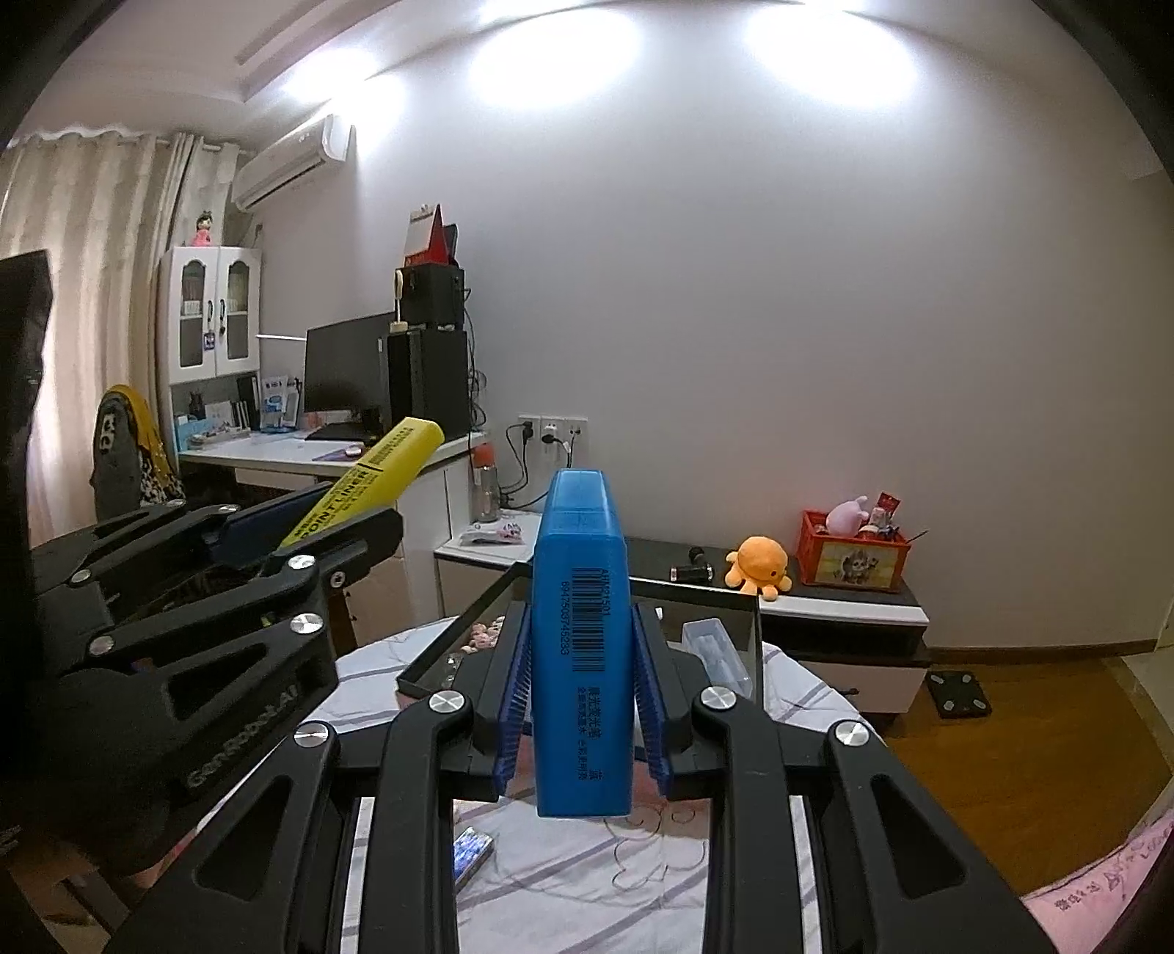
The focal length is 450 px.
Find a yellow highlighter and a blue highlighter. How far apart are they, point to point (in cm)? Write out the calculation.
Yellow highlighter: at (366, 485), depth ≈ 14.5 cm
Blue highlighter: at (582, 646), depth ≈ 10.3 cm
Difference in the image plane ≈ 8.4 cm
Depth difference = 14.5 − 10.3 = 4.2 cm
Total distance = √(difference in the image plane² + depth difference²) = √(8.4² + 4.2²) = 9.4 cm
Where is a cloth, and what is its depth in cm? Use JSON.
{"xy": [588, 874], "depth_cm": 20.9}
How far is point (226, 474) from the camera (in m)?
1.574
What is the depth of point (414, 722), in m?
0.071
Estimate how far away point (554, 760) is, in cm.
9.3
